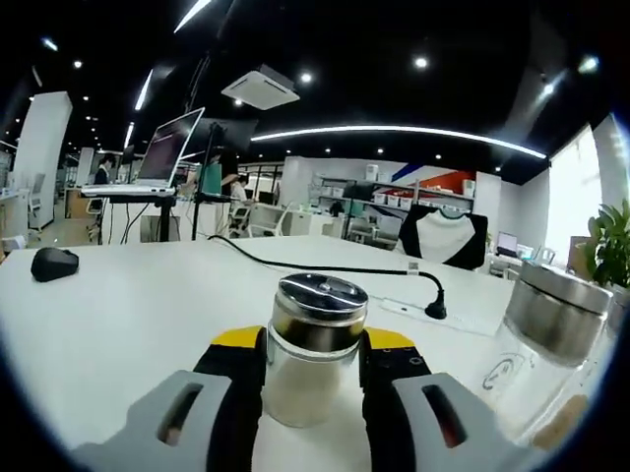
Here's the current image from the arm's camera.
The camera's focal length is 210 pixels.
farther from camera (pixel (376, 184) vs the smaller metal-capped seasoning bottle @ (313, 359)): Pixel (376, 184)
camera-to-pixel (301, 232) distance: 330.1cm
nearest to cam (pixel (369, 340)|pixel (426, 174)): Pixel (369, 340)
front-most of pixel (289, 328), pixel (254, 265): Pixel (289, 328)
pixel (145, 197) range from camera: 39.1cm
